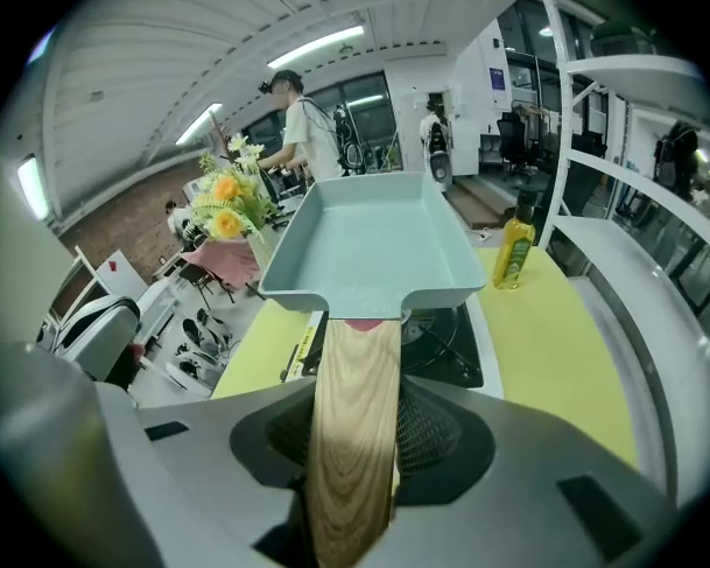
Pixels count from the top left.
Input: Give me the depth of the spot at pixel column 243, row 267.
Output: 175 centimeters.
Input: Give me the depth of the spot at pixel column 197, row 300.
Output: 250 centimeters.
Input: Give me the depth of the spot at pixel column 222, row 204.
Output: 20 centimeters.
